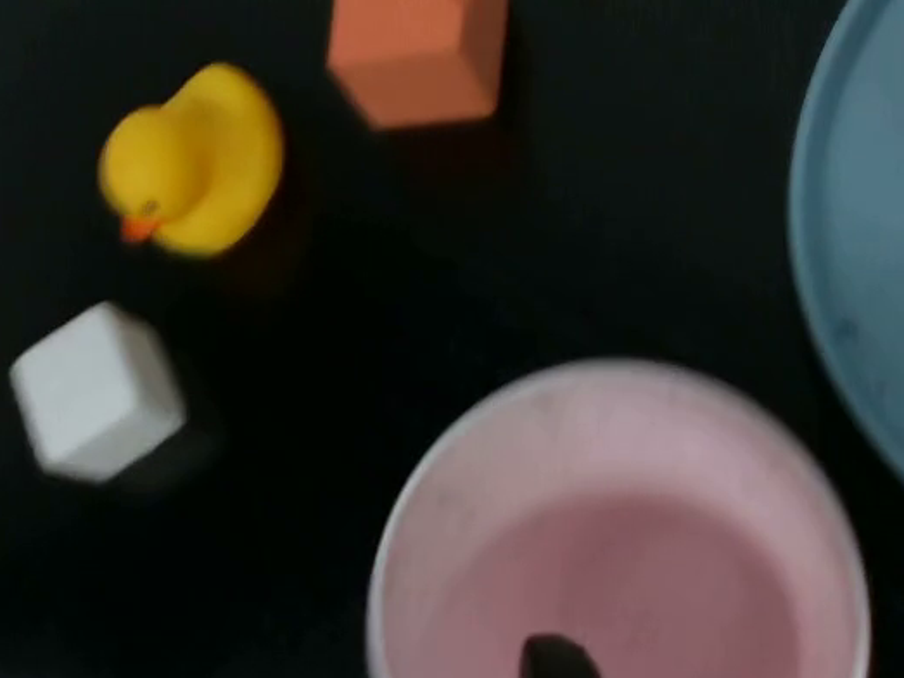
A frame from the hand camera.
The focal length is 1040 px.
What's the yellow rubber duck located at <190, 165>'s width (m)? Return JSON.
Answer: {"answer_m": 0.064}
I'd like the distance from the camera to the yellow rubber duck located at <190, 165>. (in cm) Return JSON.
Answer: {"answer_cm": 33.2}
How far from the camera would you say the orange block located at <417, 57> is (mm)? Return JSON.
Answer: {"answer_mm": 316}
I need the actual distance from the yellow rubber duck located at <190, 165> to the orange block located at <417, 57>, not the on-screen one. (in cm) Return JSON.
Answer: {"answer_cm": 7.8}
